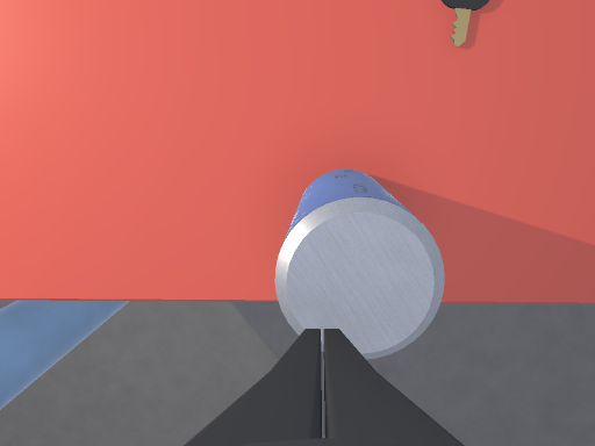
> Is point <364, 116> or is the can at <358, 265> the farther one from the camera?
Point <364, 116>.
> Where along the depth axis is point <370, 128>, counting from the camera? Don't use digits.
Twenty-seven centimetres.
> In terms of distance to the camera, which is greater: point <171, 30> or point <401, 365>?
Point <401, 365>.
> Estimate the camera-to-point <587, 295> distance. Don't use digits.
Twenty-eight centimetres.
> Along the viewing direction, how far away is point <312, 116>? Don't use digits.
Twenty-seven centimetres.
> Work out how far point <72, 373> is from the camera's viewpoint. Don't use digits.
One hundred thirty-six centimetres.
